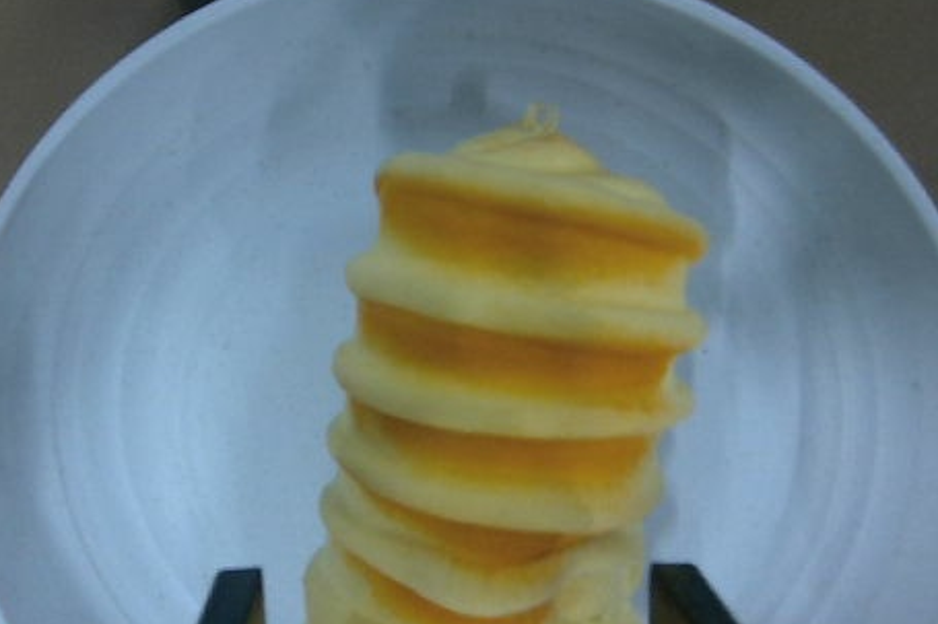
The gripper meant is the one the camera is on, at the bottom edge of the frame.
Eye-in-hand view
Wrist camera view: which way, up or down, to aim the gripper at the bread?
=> The gripper should go up.
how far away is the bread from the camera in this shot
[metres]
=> The bread sits about 0.152m away.
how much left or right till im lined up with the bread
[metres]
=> I'd say 0.007m to the right.
